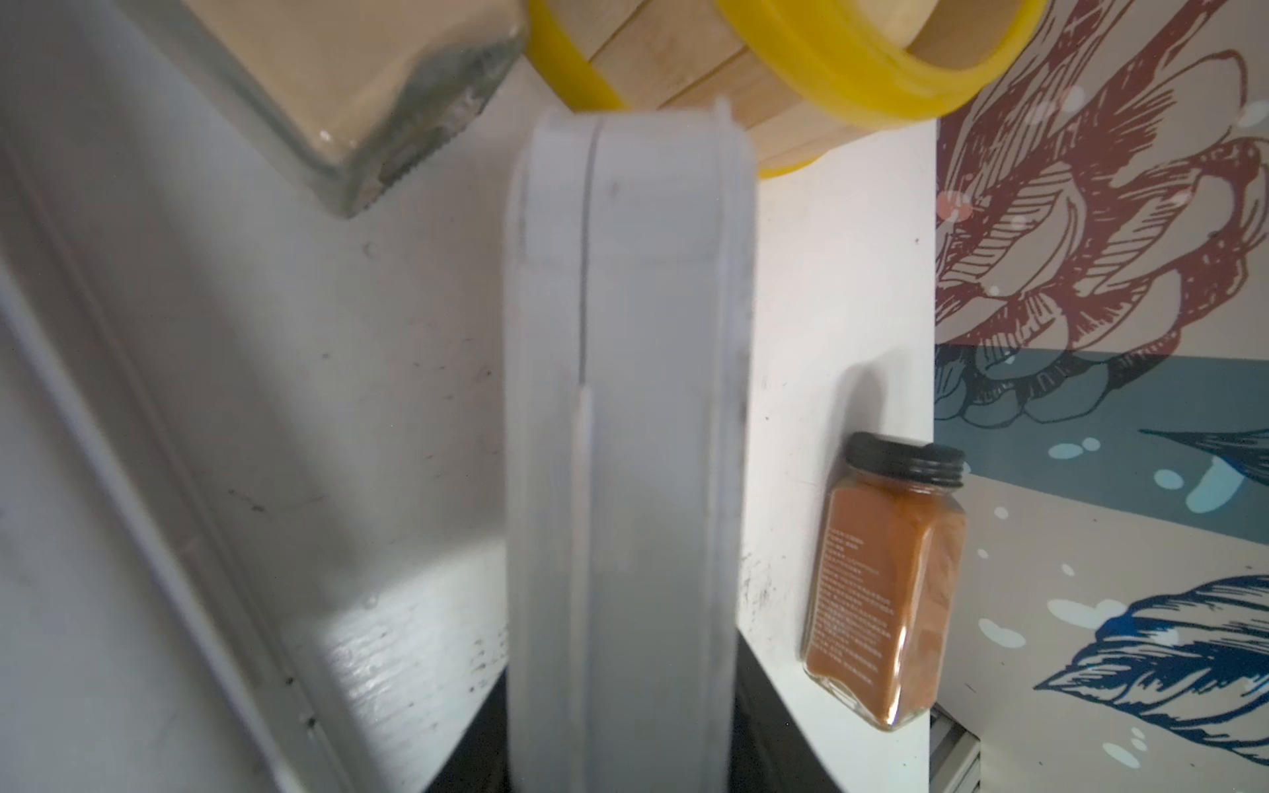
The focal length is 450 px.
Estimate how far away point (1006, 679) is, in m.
0.334
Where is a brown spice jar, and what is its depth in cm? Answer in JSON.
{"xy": [886, 590], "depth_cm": 18.1}
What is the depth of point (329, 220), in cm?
9.5
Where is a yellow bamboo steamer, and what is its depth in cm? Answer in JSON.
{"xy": [858, 83], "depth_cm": 8.8}
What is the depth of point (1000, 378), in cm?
29.1
